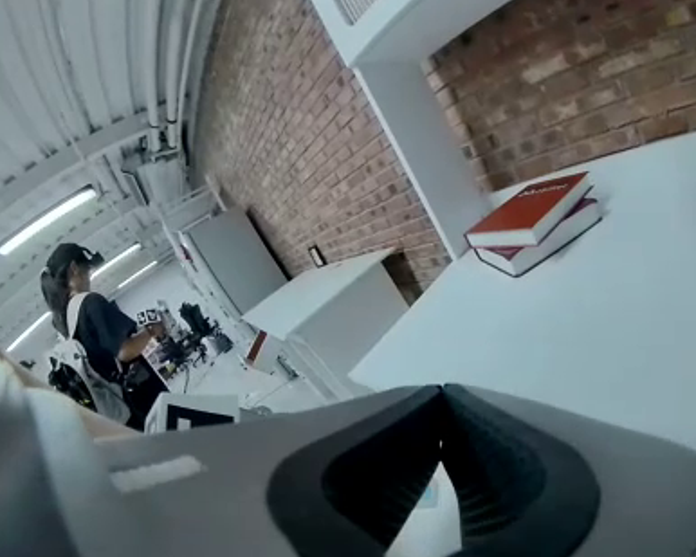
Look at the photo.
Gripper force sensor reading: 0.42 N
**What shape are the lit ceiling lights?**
Long, straight strips

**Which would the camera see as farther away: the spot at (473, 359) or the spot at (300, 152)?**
The spot at (300, 152)

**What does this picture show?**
A tilted view past a dark gripper shows two stacked books on a white surface, with a person in a dark cap standing near cluttered equipment in the background.

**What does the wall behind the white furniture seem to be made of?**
Brick

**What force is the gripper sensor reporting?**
0.42 N

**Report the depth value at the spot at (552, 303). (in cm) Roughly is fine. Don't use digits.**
Twenty-nine centimetres

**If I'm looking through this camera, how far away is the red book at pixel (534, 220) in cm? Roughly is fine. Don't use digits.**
Thirty-four centimetres

